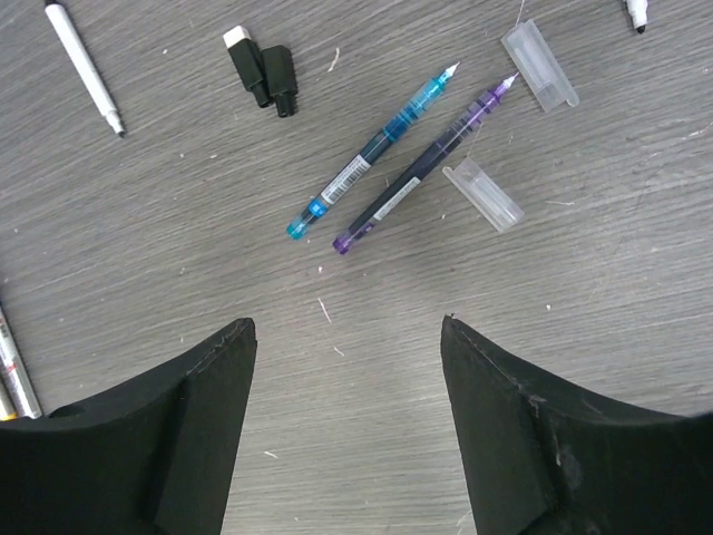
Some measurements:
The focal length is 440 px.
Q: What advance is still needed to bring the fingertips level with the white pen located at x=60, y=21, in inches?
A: 7.6 inches.
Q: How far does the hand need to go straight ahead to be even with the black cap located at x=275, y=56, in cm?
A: 14.2 centimeters.
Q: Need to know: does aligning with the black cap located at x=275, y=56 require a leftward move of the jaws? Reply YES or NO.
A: YES.
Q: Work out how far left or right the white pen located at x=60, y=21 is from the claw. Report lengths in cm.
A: Left 16.8 centimeters.
